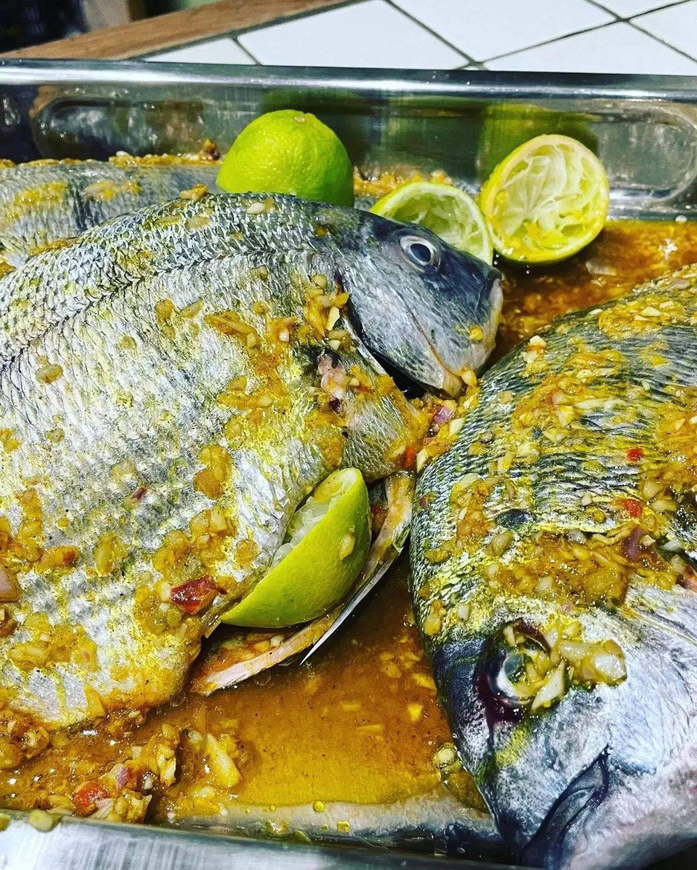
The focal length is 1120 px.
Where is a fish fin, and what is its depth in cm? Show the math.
Pixel: (326, 624)
Edges: (199, 693), (413, 490)
Size in the image = √((413 - 199)² + (693 - 490)²) = 295 px
Physical size ≈ 9.0 cm
Distance from the camera = focal length × physical size / size in the image = 1120 × 9.0 / 295 = 34.2 cm
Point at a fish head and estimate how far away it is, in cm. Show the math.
Pixel: (422, 302)
Edges: (361, 219), (476, 369)
Size in the image = √((476 - 361)² + (369 - 219)²) = 189 px
Physical size ≈ 6.1 cm
Distance from the camera = focal length × physical size / size in the image = 1120 × 6.1 / 189 = 36.1 cm
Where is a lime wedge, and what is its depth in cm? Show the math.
Pixel: (313, 557)
Edges: (262, 626), (363, 482)
Size in the image = √((363 - 262)² + (626 - 482)²) = 176 px
Physical size ≈ 5.1 cm
Distance from the camera = focal length × physical size / size in the image = 1120 × 5.1 / 176 = 32.5 cm
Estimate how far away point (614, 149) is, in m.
0.45
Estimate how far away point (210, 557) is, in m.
0.32
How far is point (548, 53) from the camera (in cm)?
51.2
